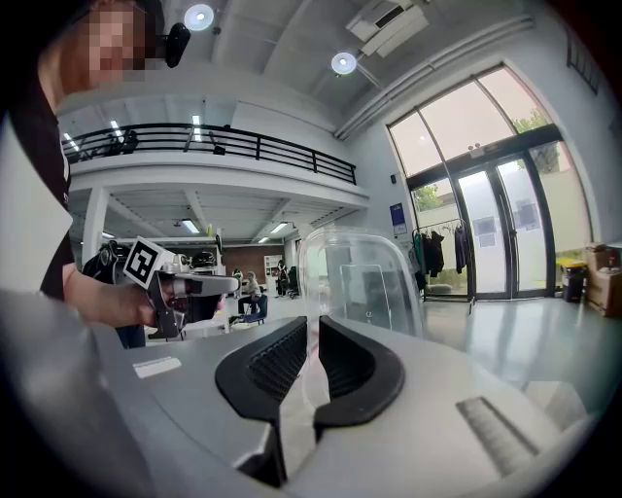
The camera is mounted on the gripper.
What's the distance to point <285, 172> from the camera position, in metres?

That's 2.36 metres.

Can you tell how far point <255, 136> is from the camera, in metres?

It's about 2.40 metres away.

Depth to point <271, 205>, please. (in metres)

The camera is 3.52 metres from point <271, 205>.

